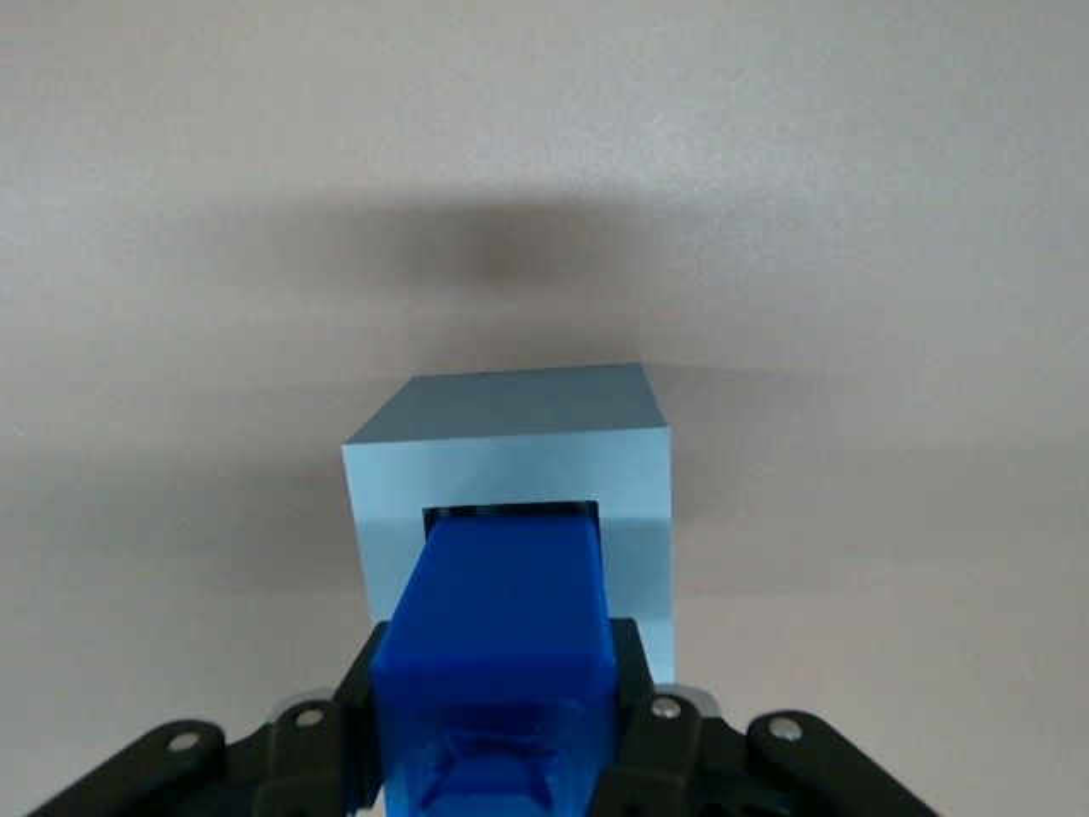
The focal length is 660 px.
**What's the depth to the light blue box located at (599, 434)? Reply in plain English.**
From the viewpoint of this photo, the light blue box located at (599, 434) is 17.1 centimetres away.

